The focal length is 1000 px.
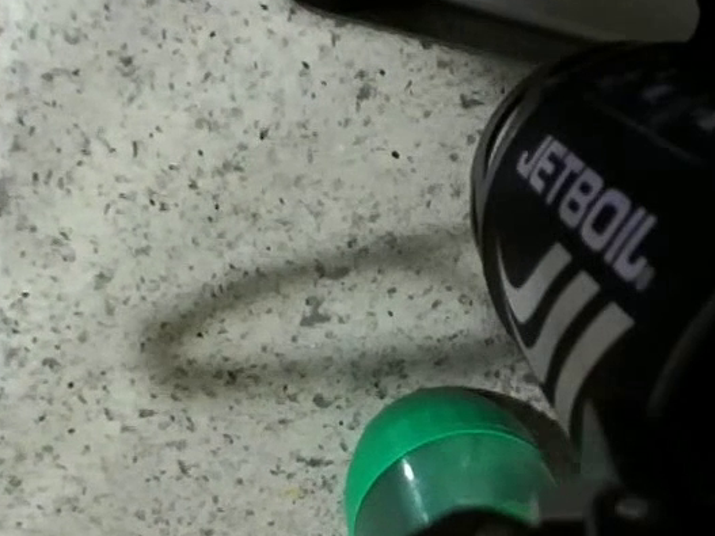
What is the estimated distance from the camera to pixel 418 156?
38.9cm

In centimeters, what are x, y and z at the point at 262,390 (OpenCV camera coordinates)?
(-3.9, 5.1, 41.8)

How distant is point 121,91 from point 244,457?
0.528ft

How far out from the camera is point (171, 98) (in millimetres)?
366

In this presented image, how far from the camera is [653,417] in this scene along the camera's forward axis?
14.8cm

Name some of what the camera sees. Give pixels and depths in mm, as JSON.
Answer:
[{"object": "flask", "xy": [594, 178], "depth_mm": 190}]

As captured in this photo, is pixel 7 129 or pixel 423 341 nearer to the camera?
pixel 7 129

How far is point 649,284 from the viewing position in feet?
0.522

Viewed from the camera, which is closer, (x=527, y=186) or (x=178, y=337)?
(x=527, y=186)

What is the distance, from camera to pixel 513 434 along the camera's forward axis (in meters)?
0.388

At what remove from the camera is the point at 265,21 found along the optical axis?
361mm

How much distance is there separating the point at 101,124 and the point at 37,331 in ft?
0.280

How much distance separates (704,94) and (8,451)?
1.044 ft

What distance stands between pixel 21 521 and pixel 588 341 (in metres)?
0.326

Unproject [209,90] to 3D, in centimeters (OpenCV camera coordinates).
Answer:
(-5.1, -6.2, 36.7)

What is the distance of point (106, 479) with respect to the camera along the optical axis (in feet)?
1.387

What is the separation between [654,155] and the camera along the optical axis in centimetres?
18.2

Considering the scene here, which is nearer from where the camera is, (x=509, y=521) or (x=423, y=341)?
(x=509, y=521)
